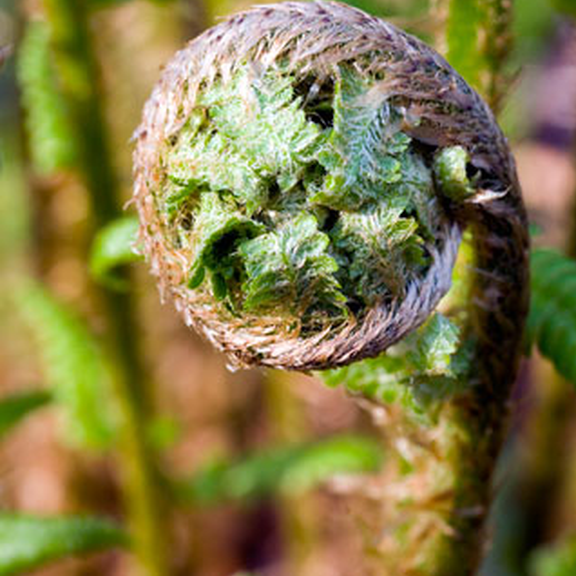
(1) How far is the green plant stem seen at (460, 446) from me, looking through this camera? A rough figure will do. Tell me briefly.
Solution: Approximately 175mm.
(2) Need the camera-distance difference: the surface at (51, 227) minus the surface at (185, 299). A rough figure will do. Tell me briefly.
Solution: About 171mm further away.
(3) depth of the curled spiral shape
A rough figure will do. Answer in a sentence.
Solution: That's 149mm.
(4) From the camera's point of view, is the surface at (205, 174) more than 60mm away?
Solution: yes
(5) What's the camera's distance to the surface at (359, 138)? A rough figure will do. Answer in a sentence.
Solution: The depth is 148mm.
(6) Roughly how far is the green plant stem seen at (460, 446) from the curled spiral shape seen at (308, 183) in the actual scene? A rough figure will do. Tell me briefly.
Solution: Just about 43mm.
